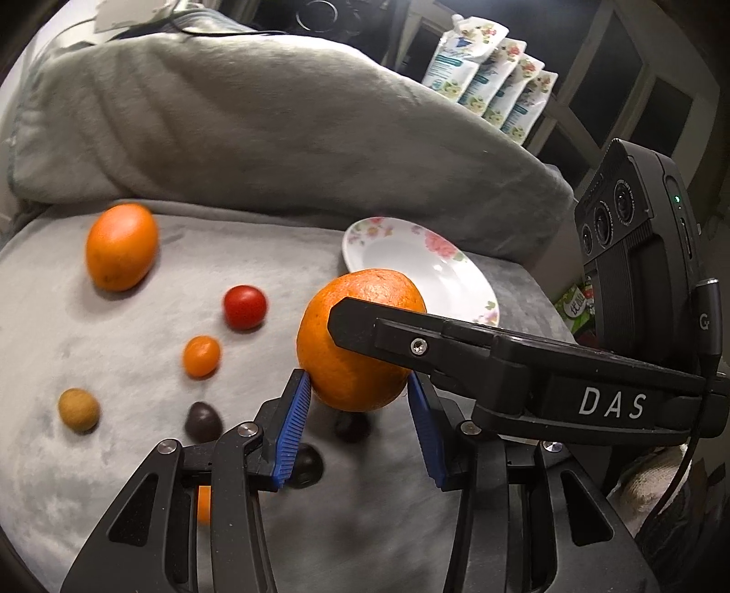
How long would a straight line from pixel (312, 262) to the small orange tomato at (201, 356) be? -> Somewhere around 5.8 in.
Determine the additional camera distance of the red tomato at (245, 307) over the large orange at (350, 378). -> Looks like 2.7 in.
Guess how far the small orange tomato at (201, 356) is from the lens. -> The camera is 5.8 in from the small orange tomato at (201, 356).
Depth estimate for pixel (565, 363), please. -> That's 1.8 in.
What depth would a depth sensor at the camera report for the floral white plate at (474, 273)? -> 12.5 in.
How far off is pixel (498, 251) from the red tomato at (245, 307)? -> Around 16.5 in.
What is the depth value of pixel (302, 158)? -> Its depth is about 9.4 in.
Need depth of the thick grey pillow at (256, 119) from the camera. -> It's roughly 7.7 in from the lens.
